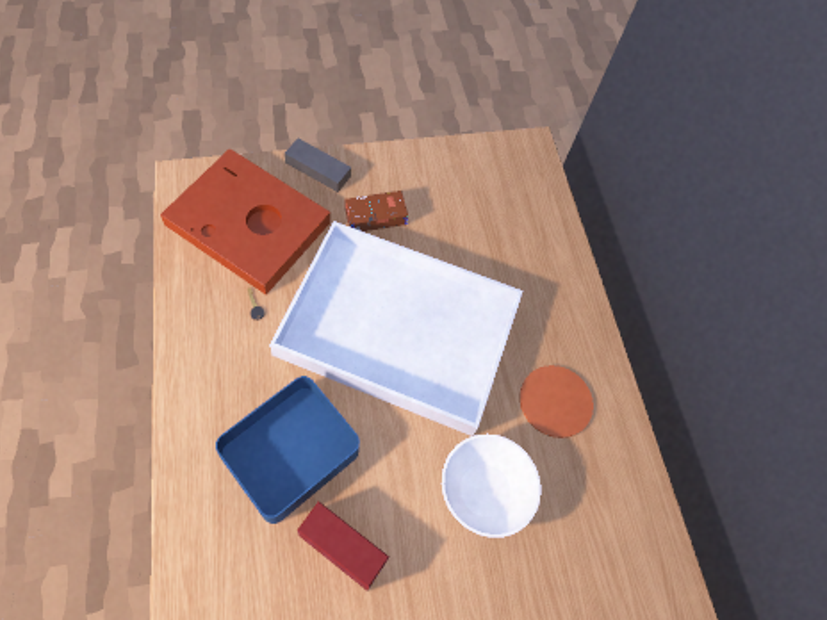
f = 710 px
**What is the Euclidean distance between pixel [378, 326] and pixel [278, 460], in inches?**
8.3

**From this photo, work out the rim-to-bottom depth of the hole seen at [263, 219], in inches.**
0.6

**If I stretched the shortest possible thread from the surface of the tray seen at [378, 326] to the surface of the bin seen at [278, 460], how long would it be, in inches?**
0.8

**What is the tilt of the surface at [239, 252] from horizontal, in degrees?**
0

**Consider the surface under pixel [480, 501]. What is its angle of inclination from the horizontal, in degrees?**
1

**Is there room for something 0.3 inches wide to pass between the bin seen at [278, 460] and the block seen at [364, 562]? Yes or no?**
Yes.

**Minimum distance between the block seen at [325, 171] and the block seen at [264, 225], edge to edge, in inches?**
1.7

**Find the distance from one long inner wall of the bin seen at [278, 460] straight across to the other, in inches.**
4.3

